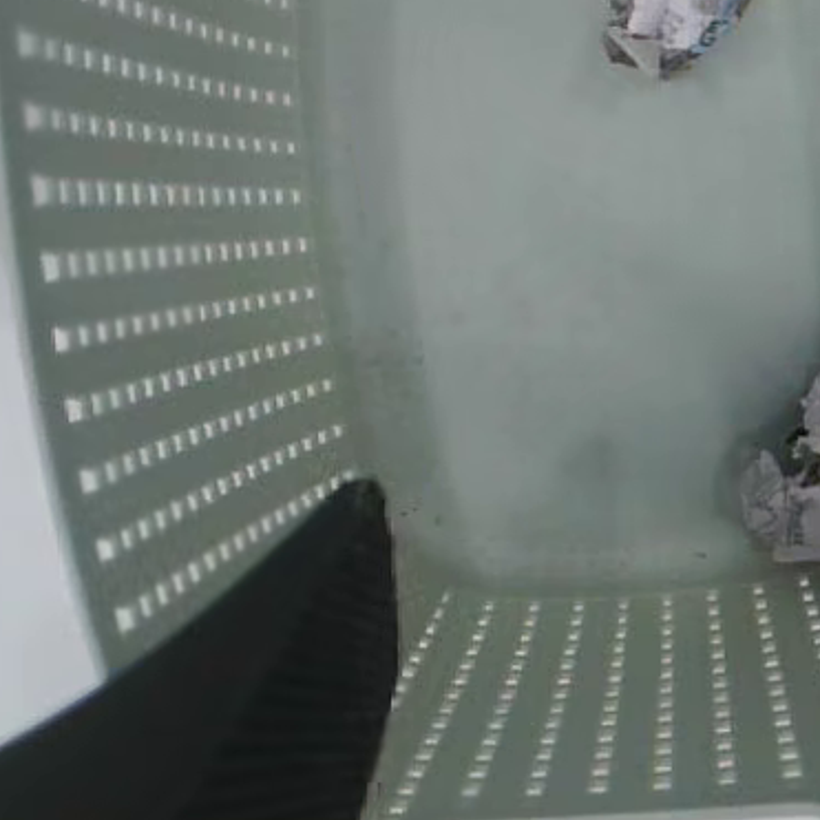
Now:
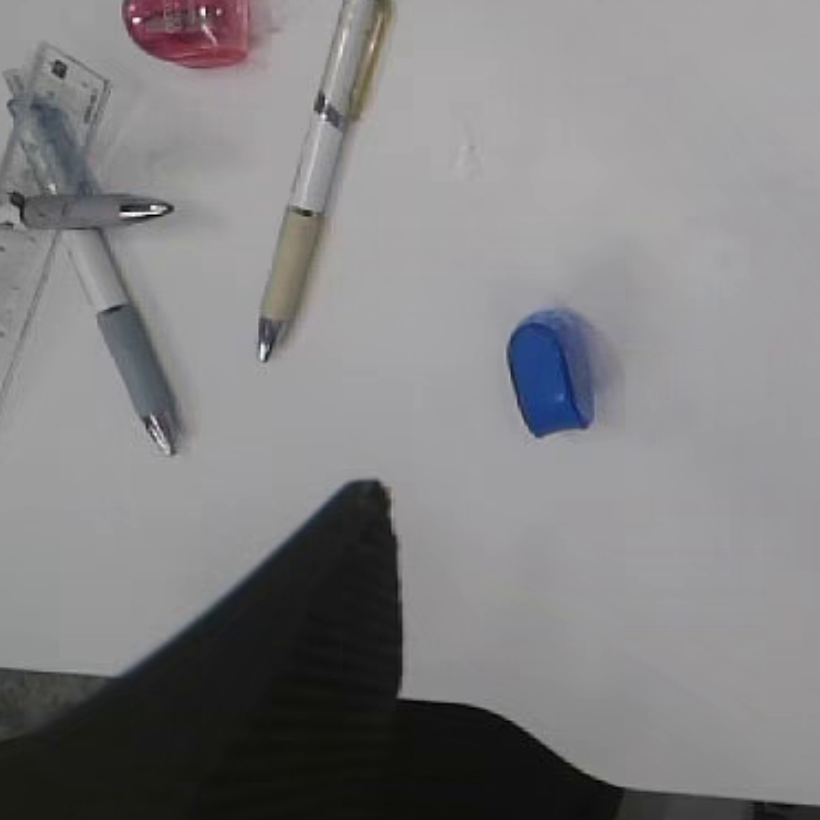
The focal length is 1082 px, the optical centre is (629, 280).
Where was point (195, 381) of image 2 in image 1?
out of view
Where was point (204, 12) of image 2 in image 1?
out of view
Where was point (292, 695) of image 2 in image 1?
on the gripper
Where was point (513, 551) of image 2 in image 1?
out of view
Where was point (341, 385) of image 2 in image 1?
out of view
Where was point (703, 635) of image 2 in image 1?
out of view
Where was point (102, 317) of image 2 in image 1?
out of view
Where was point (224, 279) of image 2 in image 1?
out of view
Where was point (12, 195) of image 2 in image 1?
out of view
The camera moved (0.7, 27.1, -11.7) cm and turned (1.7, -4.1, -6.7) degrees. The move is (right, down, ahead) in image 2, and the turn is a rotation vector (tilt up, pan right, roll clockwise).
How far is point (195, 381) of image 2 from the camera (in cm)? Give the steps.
Same point in image 1: out of view, so can't triangulate
Depth ≈ 39.1 cm
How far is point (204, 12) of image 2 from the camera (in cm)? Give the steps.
Same point in image 1: out of view, so can't triangulate
Depth ≈ 37.1 cm
